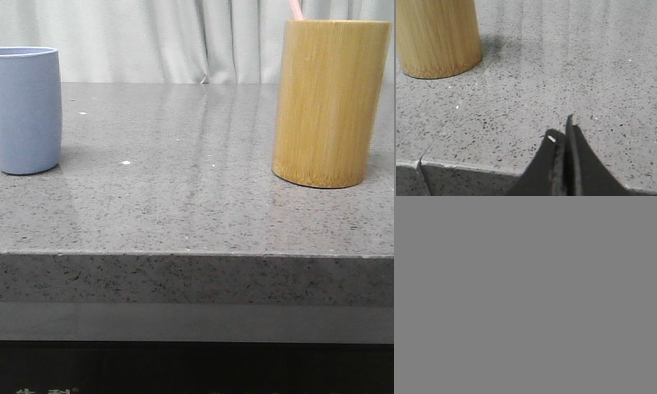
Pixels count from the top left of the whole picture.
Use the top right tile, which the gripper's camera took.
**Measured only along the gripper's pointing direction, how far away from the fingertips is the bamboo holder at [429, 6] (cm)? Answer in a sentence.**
The forward distance from the fingertips along the gripper's pointing direction to the bamboo holder at [429, 6] is 14.4 centimetres.

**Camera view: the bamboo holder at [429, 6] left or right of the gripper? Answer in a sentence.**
The lateral correction needed for the bamboo holder at [429, 6] is to the left.

